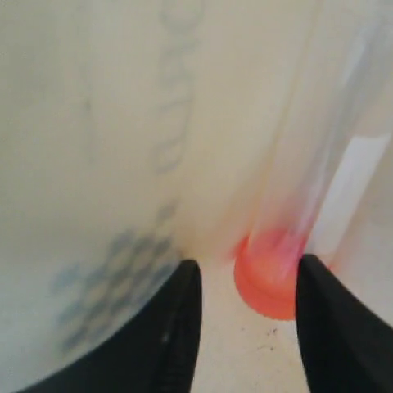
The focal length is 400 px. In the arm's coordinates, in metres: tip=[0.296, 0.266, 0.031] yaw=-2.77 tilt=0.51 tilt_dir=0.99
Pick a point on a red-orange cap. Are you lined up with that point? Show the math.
Red-orange cap: at (270, 286)
Spot straight below the gripper: (280, 225)
Error right in the picture ≈ 0.001 m
Error up in the picture ≈ -0.022 m
Picture right, in the arm's axes = (cos(yaw), sin(yaw)) = (cos(-2.77), sin(-2.77)) = (-0.932, -0.363)
Picture up, in the arm's axes = (-sin(yaw), cos(yaw)) = (0.363, -0.932)
Move = error right · picture right + error up · picture up = 0.001 · (-0.932, -0.363) + (-0.022) · (0.363, -0.932) = (-0.009, 0.020) m
Goal = tip + move = (0.296, 0.266) + (-0.009, 0.020) = (0.287, 0.286) m
Length of the move = √((-0.009)² + 0.020²) = 0.022 m
Lined up (within 0.02 m)? 0.022 ≥ 0.02, so no
